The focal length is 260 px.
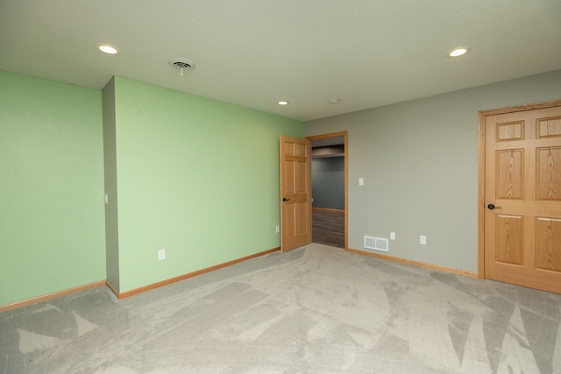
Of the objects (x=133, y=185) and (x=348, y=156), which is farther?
(x=348, y=156)

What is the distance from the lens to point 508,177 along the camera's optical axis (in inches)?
122

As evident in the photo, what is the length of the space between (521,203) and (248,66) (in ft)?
11.5

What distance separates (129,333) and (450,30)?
11.7ft

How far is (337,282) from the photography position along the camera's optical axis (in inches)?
126

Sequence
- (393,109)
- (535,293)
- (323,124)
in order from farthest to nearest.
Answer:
1. (323,124)
2. (393,109)
3. (535,293)

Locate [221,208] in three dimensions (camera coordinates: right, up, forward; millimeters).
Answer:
(-871, -323, 3783)

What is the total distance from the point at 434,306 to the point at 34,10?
403 cm

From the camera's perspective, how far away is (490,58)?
2.44m

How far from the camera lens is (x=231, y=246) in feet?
12.9

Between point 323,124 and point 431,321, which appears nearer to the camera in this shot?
point 431,321

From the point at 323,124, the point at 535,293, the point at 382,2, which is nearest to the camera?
the point at 382,2

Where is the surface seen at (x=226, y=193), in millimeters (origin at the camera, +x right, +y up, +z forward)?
(-809, -92, 3854)

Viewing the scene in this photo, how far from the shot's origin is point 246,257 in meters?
4.12

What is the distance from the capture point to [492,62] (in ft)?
8.32

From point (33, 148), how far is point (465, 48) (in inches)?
171

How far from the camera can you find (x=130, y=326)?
7.48 feet

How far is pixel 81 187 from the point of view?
9.93 feet

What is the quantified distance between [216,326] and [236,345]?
0.35 meters

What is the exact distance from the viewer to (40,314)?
2.51 meters

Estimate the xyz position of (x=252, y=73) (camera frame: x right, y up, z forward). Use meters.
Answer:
(-0.29, 1.21, 2.73)

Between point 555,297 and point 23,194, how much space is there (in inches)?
224
